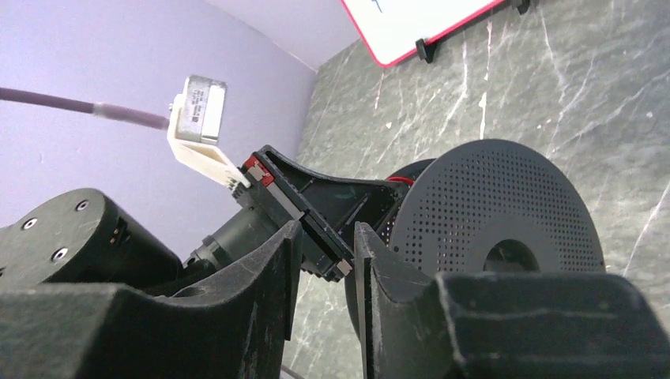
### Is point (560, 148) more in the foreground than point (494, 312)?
nope

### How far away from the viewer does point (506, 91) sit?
around 42.7cm

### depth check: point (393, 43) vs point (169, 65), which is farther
point (169, 65)

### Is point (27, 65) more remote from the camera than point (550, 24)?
yep

